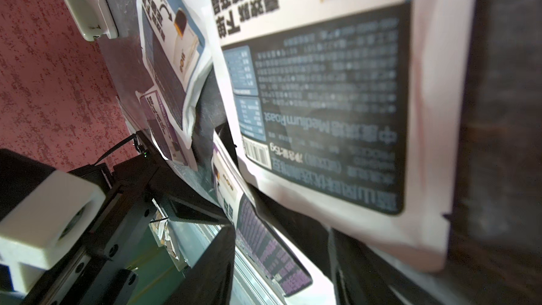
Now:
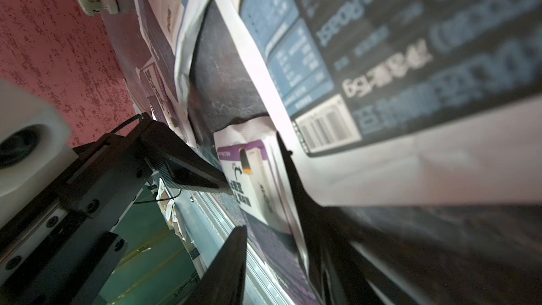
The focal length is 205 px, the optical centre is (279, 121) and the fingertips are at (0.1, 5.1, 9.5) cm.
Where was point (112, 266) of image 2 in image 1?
[126, 298]
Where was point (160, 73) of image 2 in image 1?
[163, 101]
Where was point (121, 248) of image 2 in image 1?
[133, 281]
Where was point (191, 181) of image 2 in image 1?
[193, 216]
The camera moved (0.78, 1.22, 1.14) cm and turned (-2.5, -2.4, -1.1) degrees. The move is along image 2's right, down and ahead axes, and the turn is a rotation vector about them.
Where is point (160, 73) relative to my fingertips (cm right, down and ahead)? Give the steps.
Same point in image 1: (163, 101)
Lens distortion: small, but non-square pixels can throw off triangulation
Depth ≈ 17.4 cm
Right of the camera ≈ -10.2 cm
Down from the camera ≈ -3.8 cm
From the fingertips = (right, down, depth) − fingertips = (-10.2, -3.8, 17.4) − (0.1, 5.1, 9.5) = (-10.3, -8.9, 7.9) cm
Between the fingers? no
